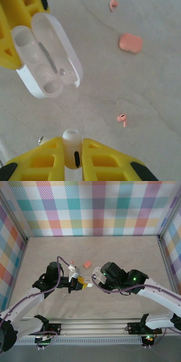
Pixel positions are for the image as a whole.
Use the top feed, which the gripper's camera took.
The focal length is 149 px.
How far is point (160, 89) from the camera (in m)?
0.385
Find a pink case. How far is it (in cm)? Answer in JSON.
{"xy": [130, 42], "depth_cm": 37.6}
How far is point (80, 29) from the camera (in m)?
0.382
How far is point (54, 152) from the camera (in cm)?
7.2
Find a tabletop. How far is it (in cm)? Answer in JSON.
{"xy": [163, 94], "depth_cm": 38.4}
